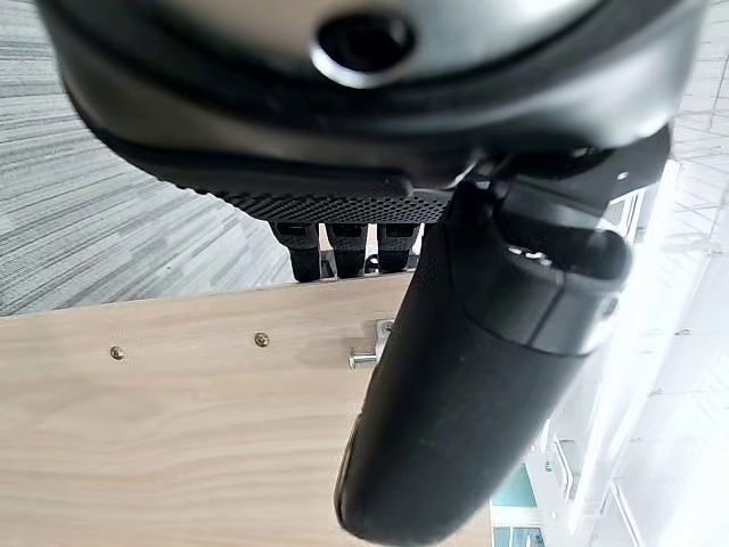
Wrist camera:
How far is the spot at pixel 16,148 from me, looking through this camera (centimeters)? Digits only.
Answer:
75.2
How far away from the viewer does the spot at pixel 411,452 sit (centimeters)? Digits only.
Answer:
6.5
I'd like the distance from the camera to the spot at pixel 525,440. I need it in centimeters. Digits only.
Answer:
6.1
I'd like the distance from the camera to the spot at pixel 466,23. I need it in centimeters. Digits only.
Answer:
3.9
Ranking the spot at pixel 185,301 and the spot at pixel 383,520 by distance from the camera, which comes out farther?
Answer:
spot at pixel 185,301
